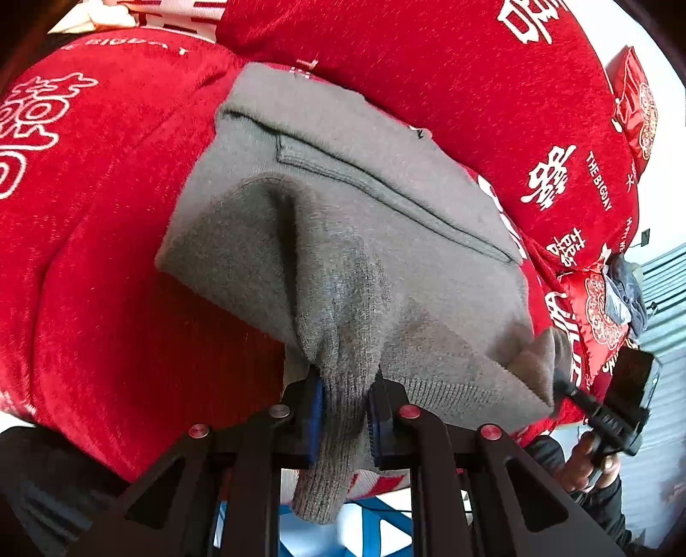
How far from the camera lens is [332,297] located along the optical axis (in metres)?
0.106

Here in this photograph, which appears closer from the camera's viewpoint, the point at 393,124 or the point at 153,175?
the point at 153,175

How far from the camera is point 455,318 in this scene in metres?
0.205

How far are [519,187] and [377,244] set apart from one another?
513 mm

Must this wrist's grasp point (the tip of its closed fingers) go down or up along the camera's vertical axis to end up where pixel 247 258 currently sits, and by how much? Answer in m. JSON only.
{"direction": "up", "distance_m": 0.049}

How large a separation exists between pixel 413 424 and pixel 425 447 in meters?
0.011

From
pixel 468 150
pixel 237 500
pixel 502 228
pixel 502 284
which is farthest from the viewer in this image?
pixel 468 150

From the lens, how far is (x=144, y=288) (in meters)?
0.104

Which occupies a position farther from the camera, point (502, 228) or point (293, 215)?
point (502, 228)

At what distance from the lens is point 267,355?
128mm

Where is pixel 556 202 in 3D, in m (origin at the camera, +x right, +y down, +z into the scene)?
(0.561, -0.236, 0.504)

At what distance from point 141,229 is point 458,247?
263 millimetres

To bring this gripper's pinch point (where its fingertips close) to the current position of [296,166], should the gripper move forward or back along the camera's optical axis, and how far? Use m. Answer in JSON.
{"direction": "forward", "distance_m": 0.034}

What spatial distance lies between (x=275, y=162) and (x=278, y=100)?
0.249 ft

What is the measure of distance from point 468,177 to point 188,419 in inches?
19.37

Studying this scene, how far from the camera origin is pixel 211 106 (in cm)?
17.4

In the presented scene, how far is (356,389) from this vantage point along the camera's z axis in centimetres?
9.6

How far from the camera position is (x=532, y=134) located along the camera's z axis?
0.356 meters

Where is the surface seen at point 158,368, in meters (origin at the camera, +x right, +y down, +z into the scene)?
(-0.087, 0.036, 0.097)

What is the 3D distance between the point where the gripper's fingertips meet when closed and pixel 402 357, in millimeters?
30

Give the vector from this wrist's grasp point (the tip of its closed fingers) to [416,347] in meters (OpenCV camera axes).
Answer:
(0.038, -0.006, 0.002)

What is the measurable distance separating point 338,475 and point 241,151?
18.5 centimetres

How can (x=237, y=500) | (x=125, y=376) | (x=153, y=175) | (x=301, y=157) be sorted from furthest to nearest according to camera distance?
(x=301, y=157), (x=153, y=175), (x=125, y=376), (x=237, y=500)

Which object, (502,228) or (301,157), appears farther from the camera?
(502,228)

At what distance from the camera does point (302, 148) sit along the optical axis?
0.166 metres

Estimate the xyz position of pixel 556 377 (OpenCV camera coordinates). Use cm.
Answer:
(22.1, 9.0, 19.9)

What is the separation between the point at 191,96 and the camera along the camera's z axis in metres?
0.177
